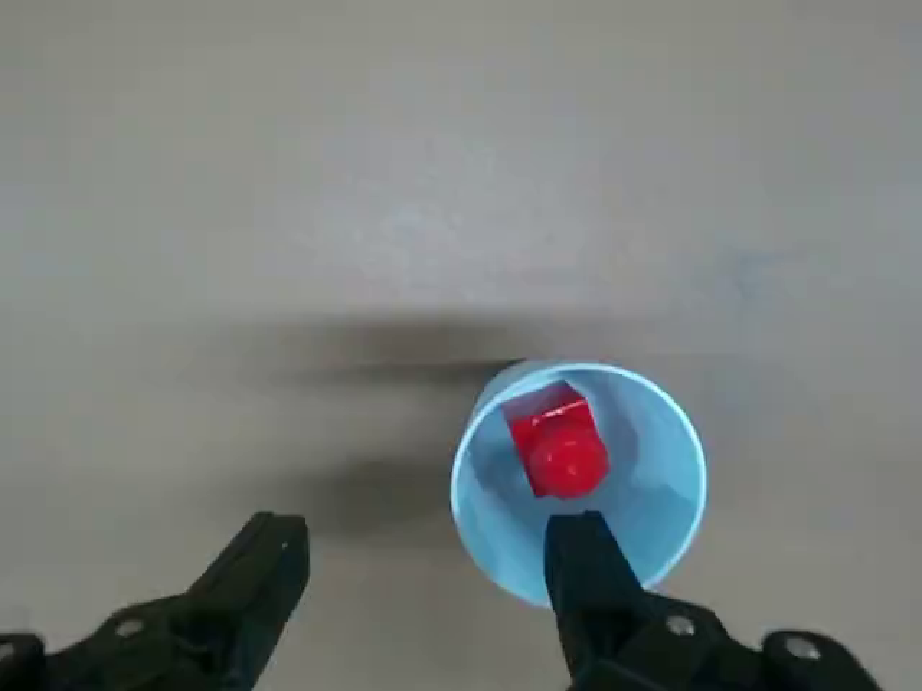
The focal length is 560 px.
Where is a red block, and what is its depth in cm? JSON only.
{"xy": [561, 444], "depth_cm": 19.7}
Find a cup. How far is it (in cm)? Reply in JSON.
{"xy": [651, 490], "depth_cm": 19.0}
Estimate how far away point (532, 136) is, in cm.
23.2
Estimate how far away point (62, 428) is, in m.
0.239
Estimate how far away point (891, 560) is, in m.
0.261
